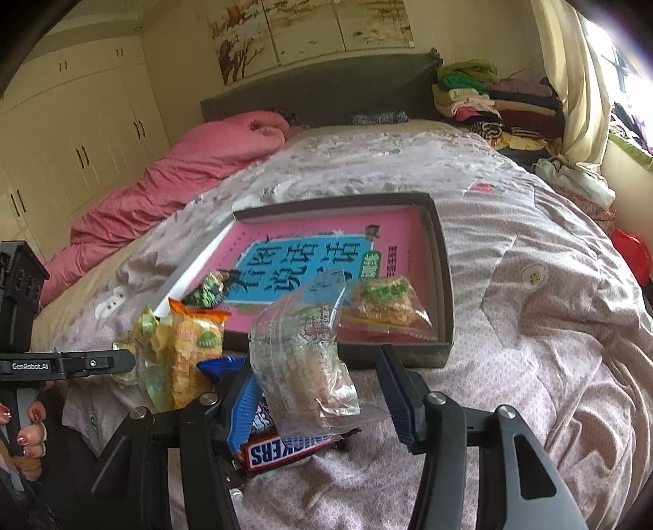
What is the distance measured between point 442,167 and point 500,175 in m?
0.140

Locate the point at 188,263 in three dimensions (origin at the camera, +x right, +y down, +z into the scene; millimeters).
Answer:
(-182, -28, 300)

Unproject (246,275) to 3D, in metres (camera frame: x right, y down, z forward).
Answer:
(-0.091, -0.011, 0.286)

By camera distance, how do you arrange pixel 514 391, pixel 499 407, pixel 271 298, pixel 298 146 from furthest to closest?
pixel 298 146 → pixel 271 298 → pixel 514 391 → pixel 499 407

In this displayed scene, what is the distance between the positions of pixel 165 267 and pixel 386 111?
1930mm

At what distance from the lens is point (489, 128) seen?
1.011 metres

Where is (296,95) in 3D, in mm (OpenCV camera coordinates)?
(-228, -1578, 1640)

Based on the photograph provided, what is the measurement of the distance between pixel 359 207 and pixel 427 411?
29.4 cm

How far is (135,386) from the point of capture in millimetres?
176

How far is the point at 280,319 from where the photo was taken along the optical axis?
0.333 ft

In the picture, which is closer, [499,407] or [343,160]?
[499,407]

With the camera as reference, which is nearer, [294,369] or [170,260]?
[294,369]

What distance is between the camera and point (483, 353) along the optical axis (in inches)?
6.24

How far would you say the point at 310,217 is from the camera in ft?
1.158

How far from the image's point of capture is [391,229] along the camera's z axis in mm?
284

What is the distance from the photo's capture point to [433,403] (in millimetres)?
73

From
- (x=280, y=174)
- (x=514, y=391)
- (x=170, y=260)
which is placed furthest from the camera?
(x=280, y=174)

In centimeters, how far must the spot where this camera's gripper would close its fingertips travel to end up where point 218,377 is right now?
7.5

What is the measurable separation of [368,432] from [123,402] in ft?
0.747

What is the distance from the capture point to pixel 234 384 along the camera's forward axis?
85 millimetres

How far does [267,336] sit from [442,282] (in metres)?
0.148

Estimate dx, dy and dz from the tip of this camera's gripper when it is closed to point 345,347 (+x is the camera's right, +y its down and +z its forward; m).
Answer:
(0.012, 0.003, 0.025)

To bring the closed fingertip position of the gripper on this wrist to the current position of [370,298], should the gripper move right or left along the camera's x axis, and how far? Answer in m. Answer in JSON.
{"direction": "right", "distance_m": 0.031}

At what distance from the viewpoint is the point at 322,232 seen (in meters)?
0.317

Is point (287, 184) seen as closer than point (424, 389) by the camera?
No

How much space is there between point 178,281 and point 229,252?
0.282ft

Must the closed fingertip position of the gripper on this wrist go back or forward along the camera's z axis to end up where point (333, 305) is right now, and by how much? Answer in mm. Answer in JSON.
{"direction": "back", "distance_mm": 27}
